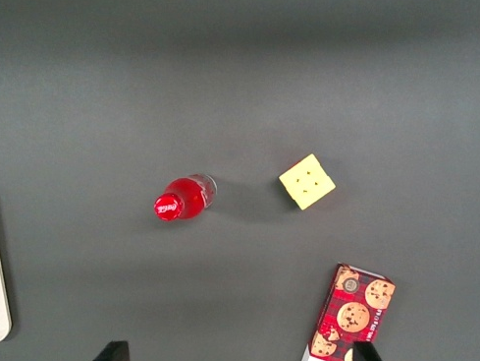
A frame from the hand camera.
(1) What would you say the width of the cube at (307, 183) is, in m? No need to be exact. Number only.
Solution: 0.06
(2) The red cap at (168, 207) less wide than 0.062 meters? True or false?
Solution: True
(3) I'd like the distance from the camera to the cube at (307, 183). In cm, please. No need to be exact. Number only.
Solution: 51
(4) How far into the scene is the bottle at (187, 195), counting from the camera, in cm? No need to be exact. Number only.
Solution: 43
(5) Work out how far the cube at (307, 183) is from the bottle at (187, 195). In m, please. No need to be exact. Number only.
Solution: 0.17
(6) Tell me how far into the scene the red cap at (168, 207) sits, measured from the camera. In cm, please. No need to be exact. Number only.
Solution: 39
